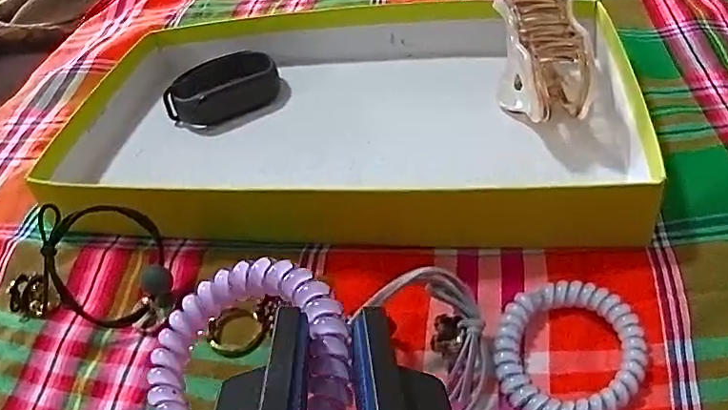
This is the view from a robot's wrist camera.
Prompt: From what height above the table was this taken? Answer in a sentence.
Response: It's 0.172m up.

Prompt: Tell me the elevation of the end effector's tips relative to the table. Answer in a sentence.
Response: The drop is 0.061m.

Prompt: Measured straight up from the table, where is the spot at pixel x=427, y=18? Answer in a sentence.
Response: It's 0.020m up.

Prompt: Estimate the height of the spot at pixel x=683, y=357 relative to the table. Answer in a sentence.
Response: Its height is 0.000m.

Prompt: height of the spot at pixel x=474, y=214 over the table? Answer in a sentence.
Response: Its height is 0.019m.

